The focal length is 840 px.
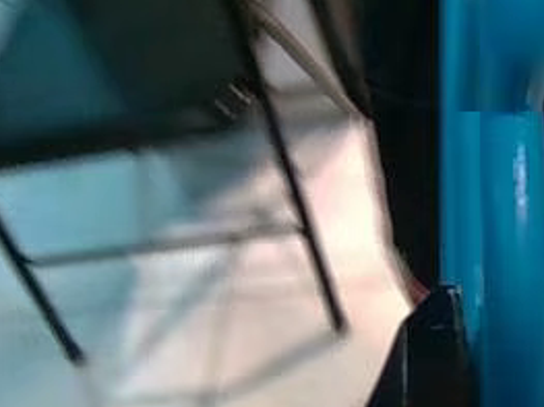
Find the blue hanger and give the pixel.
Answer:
(501, 211)

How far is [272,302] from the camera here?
1160 mm

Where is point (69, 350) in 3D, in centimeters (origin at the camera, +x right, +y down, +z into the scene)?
(-26.9, 19.8, 118.9)

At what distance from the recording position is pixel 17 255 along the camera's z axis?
1078mm

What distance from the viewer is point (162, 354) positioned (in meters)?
1.164

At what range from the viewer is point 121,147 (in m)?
0.935

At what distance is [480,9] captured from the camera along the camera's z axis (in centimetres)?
7.5

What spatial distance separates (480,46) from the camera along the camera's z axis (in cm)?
7.5

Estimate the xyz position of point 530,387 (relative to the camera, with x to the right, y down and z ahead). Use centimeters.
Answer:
(2.1, 1.5, 6.7)

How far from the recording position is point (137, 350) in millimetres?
1181

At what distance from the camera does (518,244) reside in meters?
0.068
